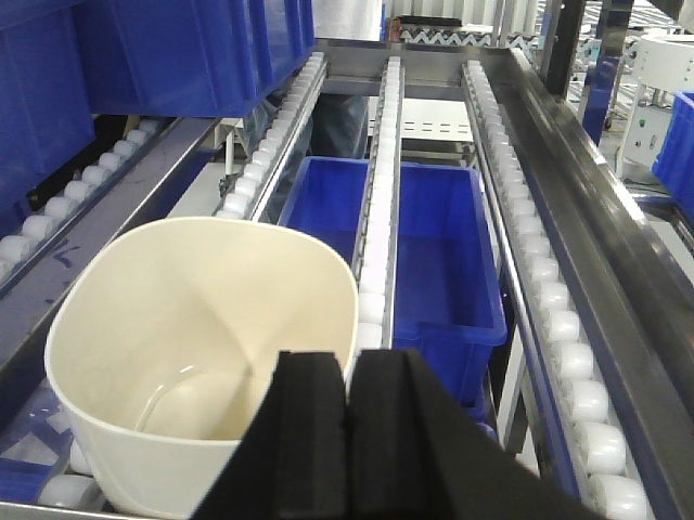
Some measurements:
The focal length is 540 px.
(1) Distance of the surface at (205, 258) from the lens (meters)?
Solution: About 0.317 meters
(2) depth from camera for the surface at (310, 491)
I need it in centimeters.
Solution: About 7.4 centimeters
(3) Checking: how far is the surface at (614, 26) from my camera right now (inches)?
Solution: About 32.3 inches
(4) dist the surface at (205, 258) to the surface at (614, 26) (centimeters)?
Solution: About 78.0 centimeters
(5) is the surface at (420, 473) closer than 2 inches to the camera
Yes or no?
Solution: No
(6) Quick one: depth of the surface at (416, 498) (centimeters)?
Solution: About 7.5 centimeters
